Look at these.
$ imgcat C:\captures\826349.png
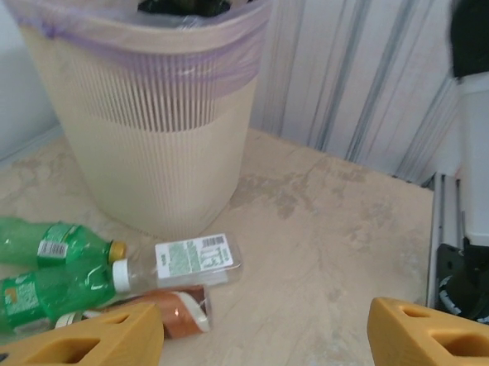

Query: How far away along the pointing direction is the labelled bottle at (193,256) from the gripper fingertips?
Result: Around 26.8 cm
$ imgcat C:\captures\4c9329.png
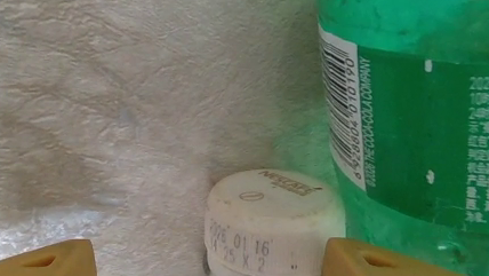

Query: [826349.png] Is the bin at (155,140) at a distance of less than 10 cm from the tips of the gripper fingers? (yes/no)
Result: No
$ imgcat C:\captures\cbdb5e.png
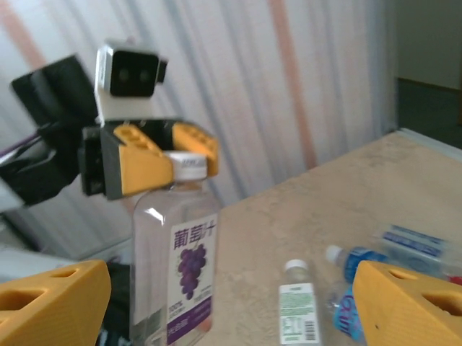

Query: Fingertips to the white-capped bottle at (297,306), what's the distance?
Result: Around 39.1 cm
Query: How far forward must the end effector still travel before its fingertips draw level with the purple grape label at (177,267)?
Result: Around 8.6 cm
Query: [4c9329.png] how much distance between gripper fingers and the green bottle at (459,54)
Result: Around 6.1 cm
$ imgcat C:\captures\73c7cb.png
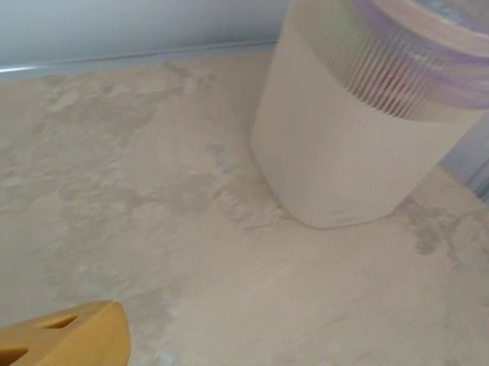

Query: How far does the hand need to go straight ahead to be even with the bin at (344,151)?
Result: Around 34.7 cm
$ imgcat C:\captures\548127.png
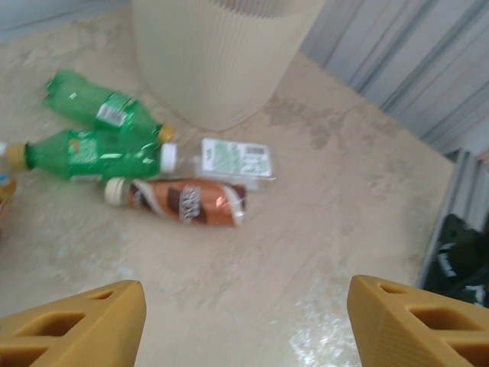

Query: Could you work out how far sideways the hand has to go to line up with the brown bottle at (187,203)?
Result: Left by 6.3 cm
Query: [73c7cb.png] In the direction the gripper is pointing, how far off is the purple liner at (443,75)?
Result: Around 31.4 cm
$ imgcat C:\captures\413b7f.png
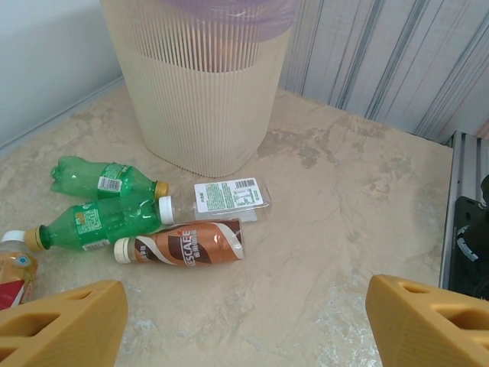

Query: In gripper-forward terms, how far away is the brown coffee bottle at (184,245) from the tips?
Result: Around 22.0 cm
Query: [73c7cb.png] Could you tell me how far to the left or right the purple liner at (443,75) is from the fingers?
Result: Right by 12.1 cm
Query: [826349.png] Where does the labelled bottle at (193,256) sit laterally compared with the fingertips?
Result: Left by 8.8 cm
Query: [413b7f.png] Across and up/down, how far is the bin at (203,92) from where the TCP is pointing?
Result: Left by 5.1 cm; up by 1.0 cm
